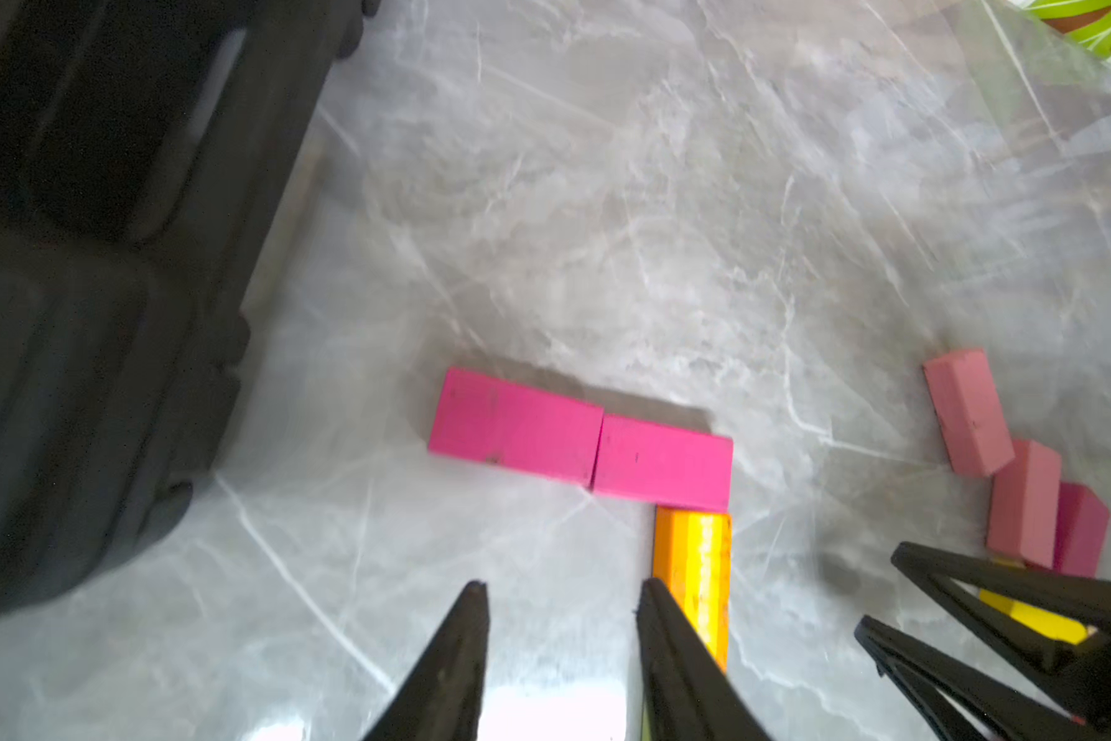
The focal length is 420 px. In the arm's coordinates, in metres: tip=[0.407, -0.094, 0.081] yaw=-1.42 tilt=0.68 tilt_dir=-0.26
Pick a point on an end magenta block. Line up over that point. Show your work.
End magenta block: at (501, 424)
Where the gripper would land: (508, 536)
Gap right in the image ≈ -0.007 m
Gap up in the image ≈ 0.040 m
Image right, in the arm's axes = (cos(yaw), sin(yaw)) = (cos(-1.42), sin(-1.42)) = (0.150, -0.989)
Image up, in the arm's axes = (-sin(yaw), cos(yaw)) = (0.989, 0.150)
Move = gap right · image right + gap up · image up = -0.007 · (0.150, -0.989) + 0.040 · (0.989, 0.150) = (0.039, 0.013) m
Goal = tip + move = (0.407, -0.094) + (0.039, 0.013) = (0.446, -0.081) m
Length of the move = √(0.039² + 0.013²) = 0.041 m
Lined up before the move (within 0.02 m)? 0.041 ≥ 0.02, so no
